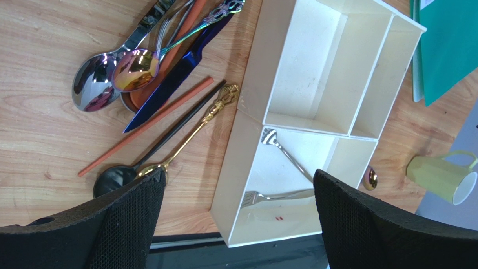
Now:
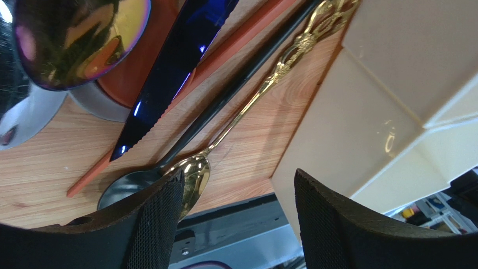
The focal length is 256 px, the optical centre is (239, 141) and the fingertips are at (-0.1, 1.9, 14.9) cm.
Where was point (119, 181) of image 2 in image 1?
[109, 173]
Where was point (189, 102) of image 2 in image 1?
[162, 125]
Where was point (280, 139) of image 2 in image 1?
[213, 170]
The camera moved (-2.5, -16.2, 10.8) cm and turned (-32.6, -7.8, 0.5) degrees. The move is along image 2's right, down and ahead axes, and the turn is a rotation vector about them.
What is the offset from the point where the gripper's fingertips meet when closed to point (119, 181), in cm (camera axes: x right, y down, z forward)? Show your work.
Same point in image 1: (109, 173)
Lens distortion: small
Without the rotation = (109, 173) rotated by (32.6, 7.8, -0.5) degrees = (141, 23)
Parallax in y = 23 - 181 = -158 px
Pixels from centre = 23 - 141 = -118 px
Depth = (focal length × move down - pixels from centre × move ahead) / parallax = (256 × (-16.2) - (-118) × 10.8) / (-158) = (-4147.2 - (-1274.4)) / (-158) = -2872.8 / (-158) = 18.2 cm
Right of the camera = (x - centre x) × depth / focal length = (119 - 239) × 18.2 / 256 = -8.5 cm
Down from the camera = (y - centre y) × depth / focal length = (181 - 141) × 18.2 / 256 = 2.8 cm
From the fingertips = (right, down, depth) - fingertips = (-8.5, 2.8, 18.2) - (-0.1, 1.9, 14.9) = (-8.4, 0.9, 3.3) cm
If I closed now, would that point be between the fingertips? no
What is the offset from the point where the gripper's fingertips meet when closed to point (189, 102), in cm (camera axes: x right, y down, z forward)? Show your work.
Same point in image 1: (162, 125)
Lens distortion: small
Without the rotation = (162, 125) rotated by (32.6, 7.8, -0.5) degrees = (186, -42)
Parallax in y = -42 - 102 = -144 px
Pixels from centre = -42 - 141 = -183 px
Depth = (focal length × move down - pixels from centre × move ahead) / parallax = (256 × (-16.2) - (-183) × 10.8) / (-144) = (-4147.2 - (-1976.4)) / (-144) = -2170.8 / (-144) = 15.1 cm
Right of the camera = (x - centre x) × depth / focal length = (189 - 239) × 15.1 / 256 = -2.9 cm
Down from the camera = (y - centre y) × depth / focal length = (102 - 141) × 15.1 / 256 = -2.3 cm
From the fingertips = (right, down, depth) - fingertips = (-2.9, -2.3, 15.1) - (-0.1, 1.9, 14.9) = (-2.8, -4.2, 0.2) cm
If I closed now, would that point be between the fingertips? no
